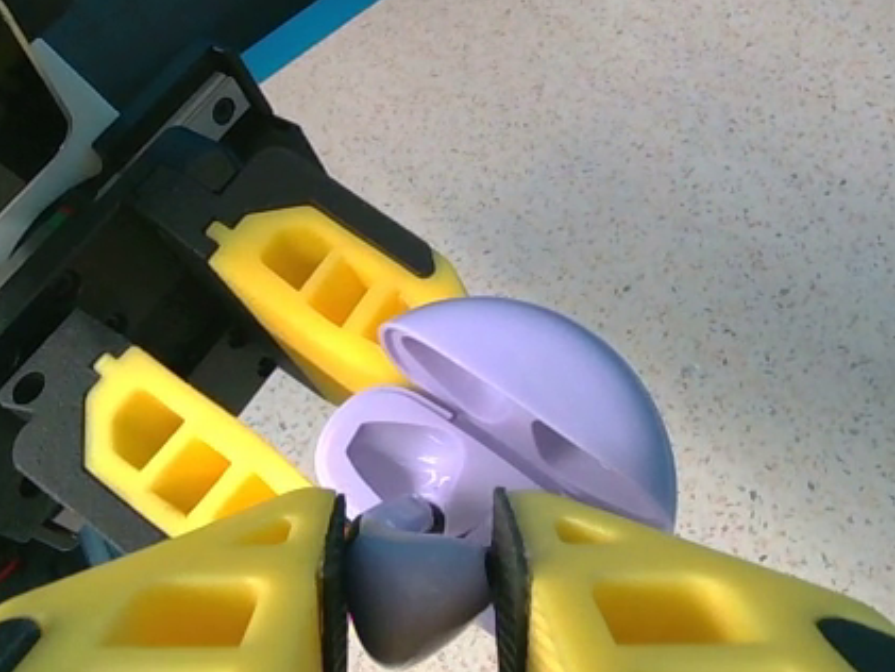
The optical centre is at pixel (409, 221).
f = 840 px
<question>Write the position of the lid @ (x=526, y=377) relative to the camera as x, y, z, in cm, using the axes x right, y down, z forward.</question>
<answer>(1.5, 2.0, 10.9)</answer>
